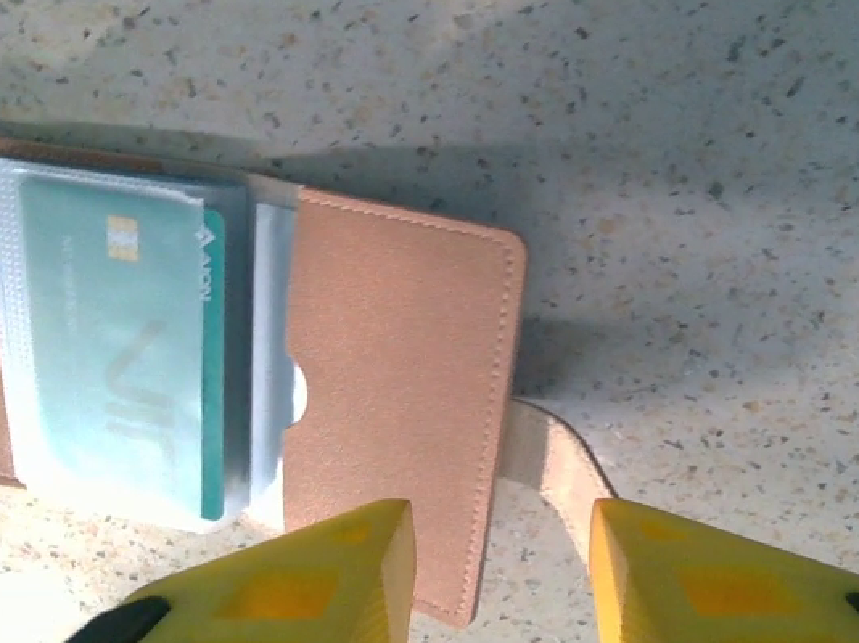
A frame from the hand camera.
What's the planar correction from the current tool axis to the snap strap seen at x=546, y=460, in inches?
It's 0.5 in right and 1.3 in down.

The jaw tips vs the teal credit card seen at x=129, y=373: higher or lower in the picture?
The jaw tips are lower in the picture.

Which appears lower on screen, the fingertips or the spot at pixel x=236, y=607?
The spot at pixel x=236, y=607 is lower in the photo.

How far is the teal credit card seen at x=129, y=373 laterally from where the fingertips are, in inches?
Around 3.8 in left.

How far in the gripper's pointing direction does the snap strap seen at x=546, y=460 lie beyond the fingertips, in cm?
5.4 cm.

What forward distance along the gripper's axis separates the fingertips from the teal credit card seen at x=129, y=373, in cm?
Around 7.0 cm to go.

